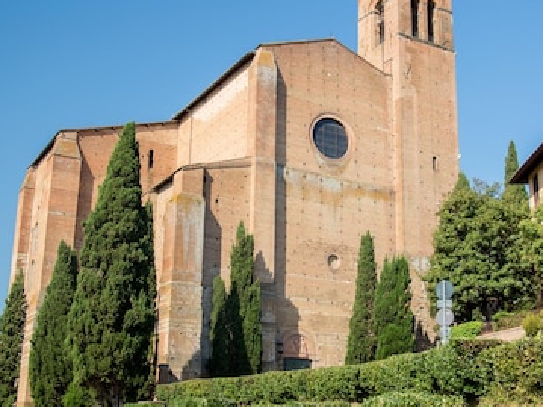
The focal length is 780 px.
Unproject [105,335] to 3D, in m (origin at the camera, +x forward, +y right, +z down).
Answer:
(24.12, -5.09, 4.03)

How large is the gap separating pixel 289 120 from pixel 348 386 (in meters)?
19.8

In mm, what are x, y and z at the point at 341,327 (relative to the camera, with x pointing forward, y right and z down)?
(33437, 3005, 5348)

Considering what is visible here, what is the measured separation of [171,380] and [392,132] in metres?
16.3

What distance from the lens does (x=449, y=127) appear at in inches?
1508

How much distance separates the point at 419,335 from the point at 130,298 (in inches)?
566

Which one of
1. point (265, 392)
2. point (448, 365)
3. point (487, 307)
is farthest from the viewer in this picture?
point (487, 307)

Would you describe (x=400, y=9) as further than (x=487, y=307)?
Yes

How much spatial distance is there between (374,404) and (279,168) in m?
25.1

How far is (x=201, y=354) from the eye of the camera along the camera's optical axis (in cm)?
2978

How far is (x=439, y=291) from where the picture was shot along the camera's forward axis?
16.0m

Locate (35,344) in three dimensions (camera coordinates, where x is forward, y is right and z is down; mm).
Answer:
(30417, -9071, 5415)

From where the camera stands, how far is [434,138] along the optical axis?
3772 centimetres

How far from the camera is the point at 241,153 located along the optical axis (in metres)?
34.3

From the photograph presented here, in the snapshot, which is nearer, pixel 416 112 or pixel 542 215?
pixel 542 215

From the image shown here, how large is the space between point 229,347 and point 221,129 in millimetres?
11726

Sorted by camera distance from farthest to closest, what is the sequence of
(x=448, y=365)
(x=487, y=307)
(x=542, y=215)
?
1. (x=487, y=307)
2. (x=542, y=215)
3. (x=448, y=365)

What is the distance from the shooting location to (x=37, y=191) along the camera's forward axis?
41.0 metres

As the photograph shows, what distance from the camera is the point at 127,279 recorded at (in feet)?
81.9

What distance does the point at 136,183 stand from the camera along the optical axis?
1047 inches

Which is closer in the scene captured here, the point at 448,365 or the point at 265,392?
the point at 448,365

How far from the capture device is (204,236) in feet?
103

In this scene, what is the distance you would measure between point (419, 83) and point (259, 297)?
14.6 m
